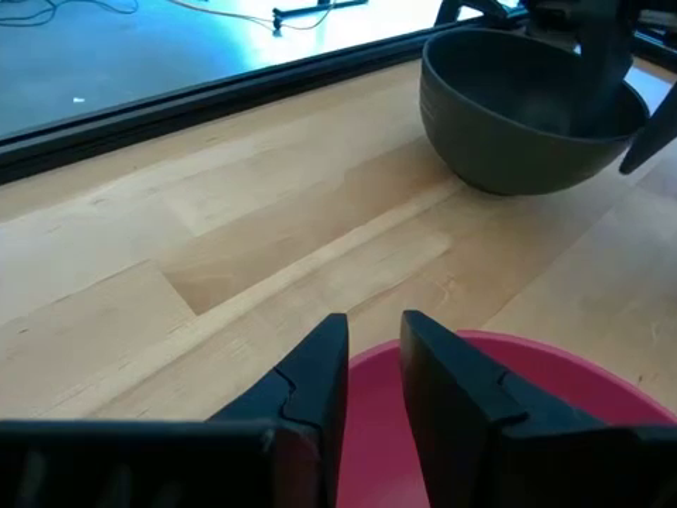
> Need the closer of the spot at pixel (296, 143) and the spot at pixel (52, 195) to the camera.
The spot at pixel (52, 195).
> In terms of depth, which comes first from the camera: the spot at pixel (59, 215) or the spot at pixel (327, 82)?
The spot at pixel (59, 215).
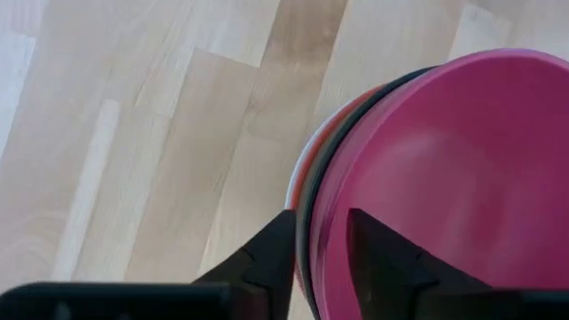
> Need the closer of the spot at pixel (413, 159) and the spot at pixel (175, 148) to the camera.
The spot at pixel (413, 159).
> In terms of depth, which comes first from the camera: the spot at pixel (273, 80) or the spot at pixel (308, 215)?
The spot at pixel (308, 215).
